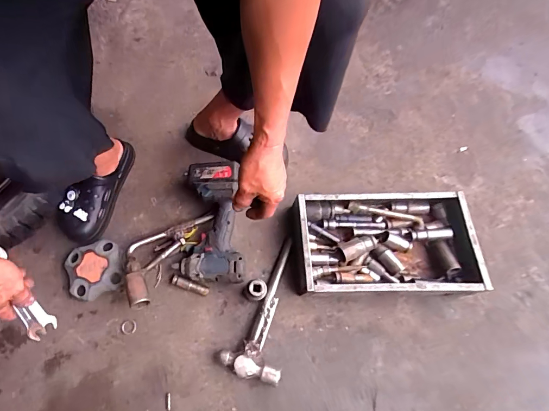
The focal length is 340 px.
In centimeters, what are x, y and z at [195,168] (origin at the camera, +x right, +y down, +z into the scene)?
(-17.2, -7.9, 71.3)

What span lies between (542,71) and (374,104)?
21.59 inches

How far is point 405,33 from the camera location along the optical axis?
1122 mm

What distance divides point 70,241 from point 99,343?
22.7 cm

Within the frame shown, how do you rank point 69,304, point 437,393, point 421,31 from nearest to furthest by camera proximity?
point 69,304 → point 437,393 → point 421,31

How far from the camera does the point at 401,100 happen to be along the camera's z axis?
0.983m

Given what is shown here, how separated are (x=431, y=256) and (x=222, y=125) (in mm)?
533

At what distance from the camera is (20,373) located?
0.597 metres

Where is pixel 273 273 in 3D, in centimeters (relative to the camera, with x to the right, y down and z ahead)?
(-0.6, 14.2, 73.4)

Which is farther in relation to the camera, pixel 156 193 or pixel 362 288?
pixel 156 193

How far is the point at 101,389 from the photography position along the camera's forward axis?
612 mm

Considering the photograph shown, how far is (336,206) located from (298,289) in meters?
0.199

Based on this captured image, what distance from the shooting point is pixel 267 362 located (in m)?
0.677

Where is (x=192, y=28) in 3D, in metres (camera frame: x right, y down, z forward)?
(-0.235, -0.502, 0.941)

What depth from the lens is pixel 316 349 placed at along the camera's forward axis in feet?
2.316

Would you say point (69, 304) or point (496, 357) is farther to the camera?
point (496, 357)

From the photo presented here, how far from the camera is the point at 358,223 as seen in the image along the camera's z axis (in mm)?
775

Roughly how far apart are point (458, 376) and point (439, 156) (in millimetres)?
500

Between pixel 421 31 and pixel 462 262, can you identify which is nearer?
pixel 462 262

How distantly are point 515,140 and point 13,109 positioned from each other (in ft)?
3.582

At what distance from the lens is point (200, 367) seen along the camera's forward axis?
658 millimetres

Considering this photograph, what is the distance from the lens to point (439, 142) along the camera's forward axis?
0.948 m

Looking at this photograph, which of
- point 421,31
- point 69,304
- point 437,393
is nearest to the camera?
point 69,304
